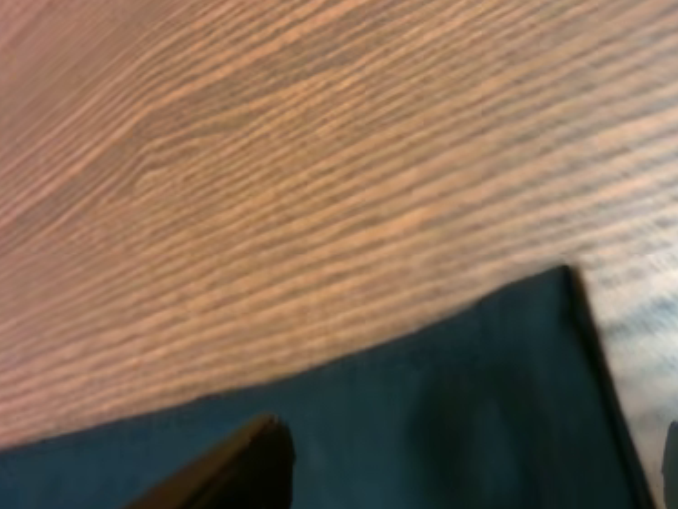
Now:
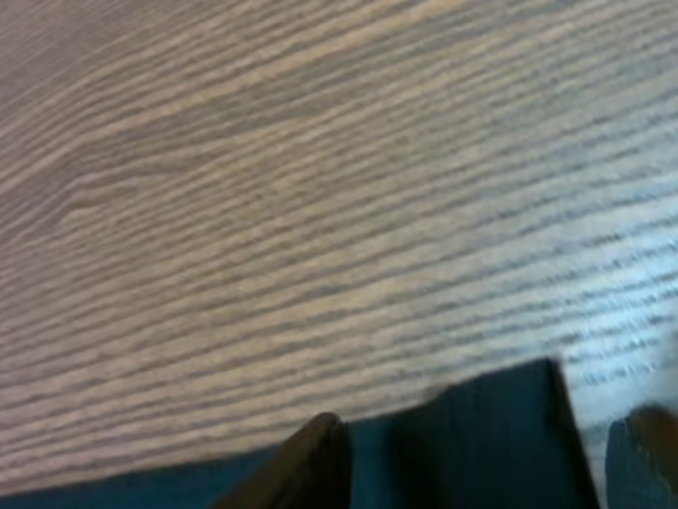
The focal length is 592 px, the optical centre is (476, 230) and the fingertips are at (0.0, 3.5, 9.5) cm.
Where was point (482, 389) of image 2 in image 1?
[508, 298]
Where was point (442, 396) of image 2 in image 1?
[473, 307]
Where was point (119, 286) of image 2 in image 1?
[190, 235]
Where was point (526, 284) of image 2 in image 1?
[544, 201]
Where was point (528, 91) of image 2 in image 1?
[538, 21]
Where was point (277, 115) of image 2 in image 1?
[315, 68]
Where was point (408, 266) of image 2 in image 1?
[438, 194]
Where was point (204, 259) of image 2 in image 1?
[260, 204]
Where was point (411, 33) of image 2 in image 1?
out of view
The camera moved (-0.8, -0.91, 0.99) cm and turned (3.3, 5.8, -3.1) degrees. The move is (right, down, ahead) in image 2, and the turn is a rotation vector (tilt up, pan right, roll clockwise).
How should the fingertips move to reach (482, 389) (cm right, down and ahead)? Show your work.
In image 1: (508, 298)
Lens distortion: small
Without the rotation = (508, 298) rotated by (-3.3, -5.8, 3.1) degrees = (443, 333)
Disparity in y = 333 - 389 = -56 px
Pixels from centre = 333 - 230 = 103 px
Depth = (focal length · move down - pixels from centre · move ahead) / disparity = (592 · (-0.91) - 103 · 0.99) / (-56) = (-538.72 - 101.97) / (-56) = -640.69 / (-56) = 11.4 cm
Right of the camera = (x - centre x) · depth / focal length = (482 - 476) · 11.4 / 592 = 0.1 cm
Down from the camera = (y - centre y) · depth / focal length = (389 - 230) · 11.4 / 592 = 3.1 cm
From the fingertips = (right, down, depth) - fingertips = (0.1, 3.1, 11.4) - (0.0, 3.5, 9.5) = (0.1, -0.4, 1.9) cm
If I closed now, would that point be between the fingertips? no
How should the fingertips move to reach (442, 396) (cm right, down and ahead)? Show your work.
In image 1: (473, 307)
Lens distortion: small
Without the rotation = (473, 307) rotated by (-3.3, -5.8, 3.1) degrees = (407, 341)
Disparity in y = 341 - 396 = -55 px
Pixels from centre = 341 - 230 = 111 px
Depth = (focal length · move down - pixels from centre · move ahead) / disparity = (592 · (-0.91) - 111 · 0.99) / (-55) = (-538.72 - 109.89) / (-55) = -648.61 / (-55) = 11.8 cm
Right of the camera = (x - centre x) · depth / focal length = (442 - 476) · 11.8 / 592 = -0.7 cm
Down from the camera = (y - centre y) · depth / focal length = (396 - 230) · 11.8 / 592 = 3.3 cm
From the fingertips = (right, down, depth) - fingertips = (-0.7, 3.3, 11.8) - (0.0, 3.5, 9.5) = (-0.7, -0.2, 2.3) cm
If I closed now, would that point be between the fingertips? no
